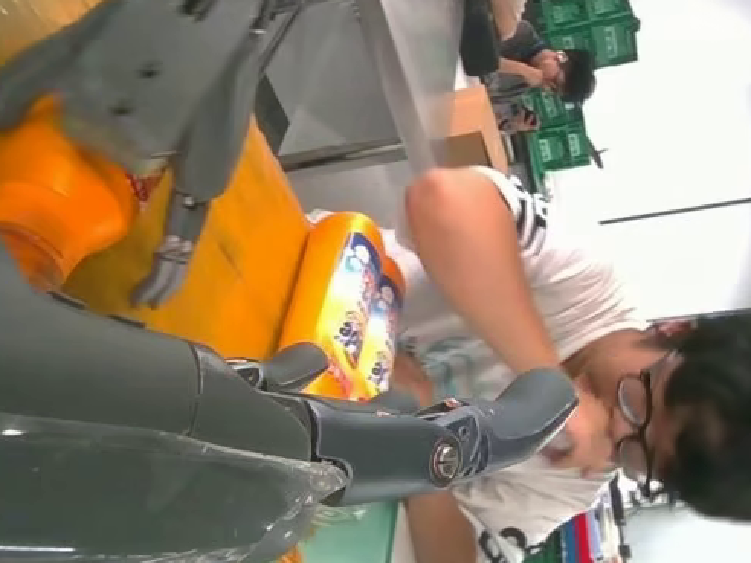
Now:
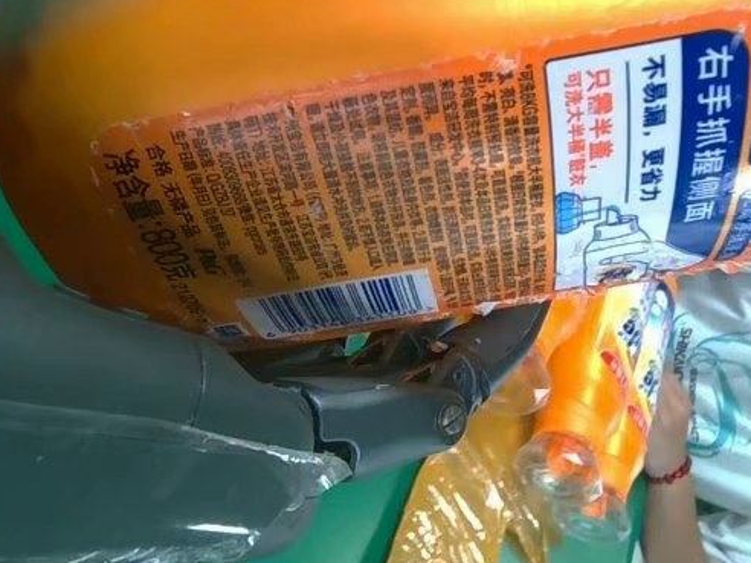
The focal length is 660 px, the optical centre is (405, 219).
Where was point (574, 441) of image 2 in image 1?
hidden
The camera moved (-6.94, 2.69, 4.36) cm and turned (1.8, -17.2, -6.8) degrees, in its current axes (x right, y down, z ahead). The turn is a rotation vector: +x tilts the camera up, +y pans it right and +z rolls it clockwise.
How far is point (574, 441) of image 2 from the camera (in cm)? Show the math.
Same point in image 1: hidden, so can't triangulate
Depth by eye ≈ 49.4 cm
